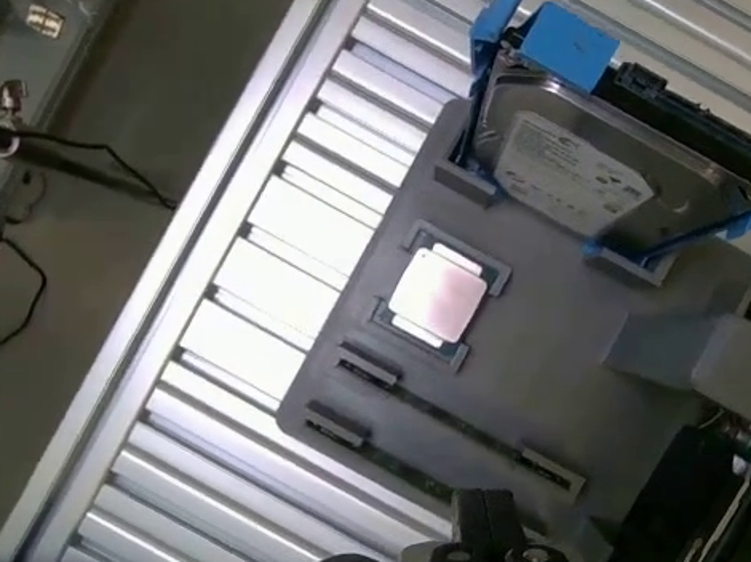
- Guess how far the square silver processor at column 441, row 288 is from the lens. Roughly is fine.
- roughly 331 millimetres
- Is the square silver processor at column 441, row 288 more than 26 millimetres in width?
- yep
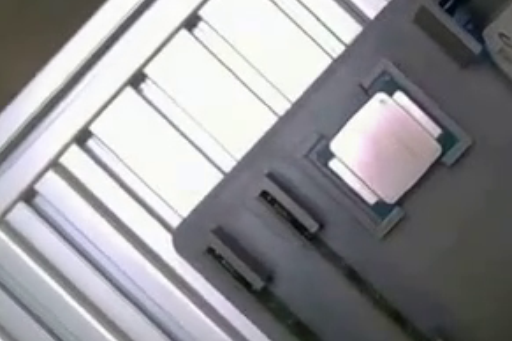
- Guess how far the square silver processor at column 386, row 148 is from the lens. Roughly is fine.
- roughly 325 millimetres
